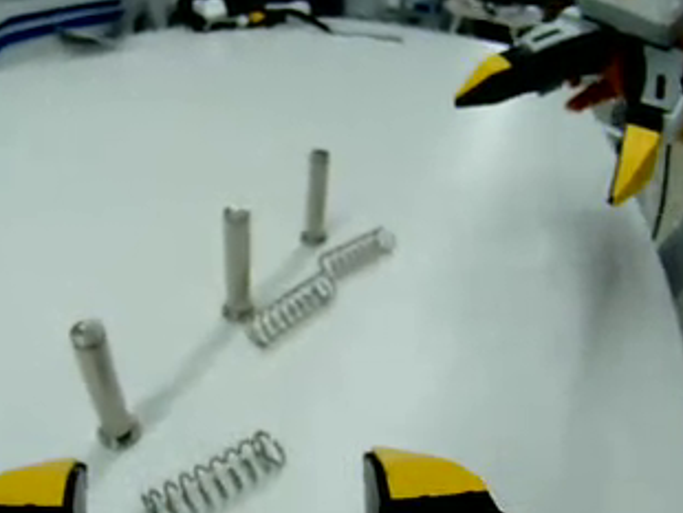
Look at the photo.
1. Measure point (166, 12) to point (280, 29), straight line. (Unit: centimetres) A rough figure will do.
42 centimeters
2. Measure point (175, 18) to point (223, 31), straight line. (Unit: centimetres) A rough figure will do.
28 centimeters
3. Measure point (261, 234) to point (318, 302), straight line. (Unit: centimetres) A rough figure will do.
7 centimeters
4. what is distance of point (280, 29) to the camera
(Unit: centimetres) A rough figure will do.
122 centimeters
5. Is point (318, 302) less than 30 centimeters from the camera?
yep
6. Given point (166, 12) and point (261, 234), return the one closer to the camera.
point (261, 234)
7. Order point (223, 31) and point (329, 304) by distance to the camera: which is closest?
point (329, 304)
